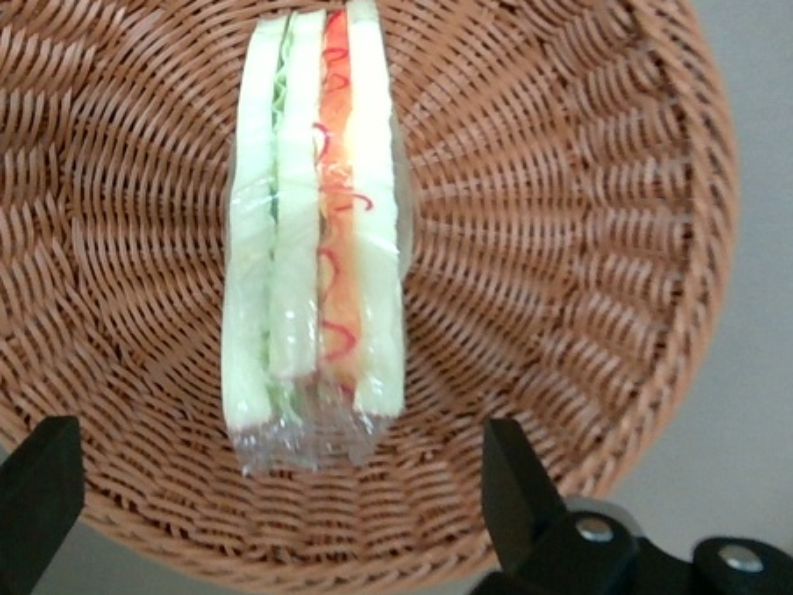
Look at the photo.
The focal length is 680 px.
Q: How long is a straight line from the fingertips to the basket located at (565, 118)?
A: 178 mm
